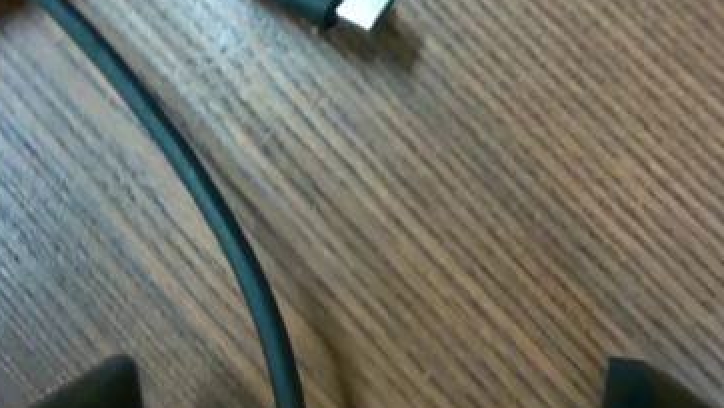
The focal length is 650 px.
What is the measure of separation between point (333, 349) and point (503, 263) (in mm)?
32

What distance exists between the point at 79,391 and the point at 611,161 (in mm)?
83

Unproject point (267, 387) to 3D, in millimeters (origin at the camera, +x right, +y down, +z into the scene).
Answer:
(-16, 31, 114)

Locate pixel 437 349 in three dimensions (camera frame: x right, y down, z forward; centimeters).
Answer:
(1.3, 2.4, 10.9)

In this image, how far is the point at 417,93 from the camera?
108 mm

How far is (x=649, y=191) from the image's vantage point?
0.103 meters

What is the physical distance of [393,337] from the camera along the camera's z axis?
0.362 feet

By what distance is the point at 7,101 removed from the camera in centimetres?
11.9

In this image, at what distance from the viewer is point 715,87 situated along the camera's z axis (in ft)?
0.329

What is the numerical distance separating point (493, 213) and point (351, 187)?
2.4cm

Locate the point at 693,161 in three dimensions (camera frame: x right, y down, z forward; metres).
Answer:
(0.053, -0.007, 0.101)

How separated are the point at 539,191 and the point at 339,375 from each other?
4.5 centimetres

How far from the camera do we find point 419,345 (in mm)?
110

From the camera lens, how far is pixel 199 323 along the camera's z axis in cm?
11.5

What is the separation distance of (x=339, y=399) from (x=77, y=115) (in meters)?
0.068

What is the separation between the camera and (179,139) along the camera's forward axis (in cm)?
10.6

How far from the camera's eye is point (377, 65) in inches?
4.26

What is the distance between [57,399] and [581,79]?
87mm
